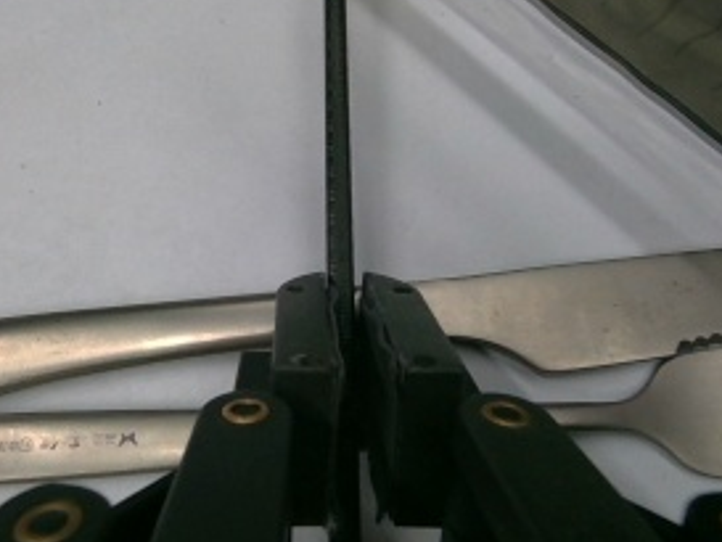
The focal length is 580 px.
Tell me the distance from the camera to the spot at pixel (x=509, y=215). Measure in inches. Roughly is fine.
Somewhere near 5 in.
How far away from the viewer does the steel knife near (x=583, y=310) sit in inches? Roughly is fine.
5 in or so.
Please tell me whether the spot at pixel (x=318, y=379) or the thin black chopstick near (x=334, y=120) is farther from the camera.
The thin black chopstick near (x=334, y=120) is further away.
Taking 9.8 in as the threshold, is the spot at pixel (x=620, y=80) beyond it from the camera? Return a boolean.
false
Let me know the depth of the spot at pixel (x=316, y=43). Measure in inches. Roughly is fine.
About 5 in from the camera.
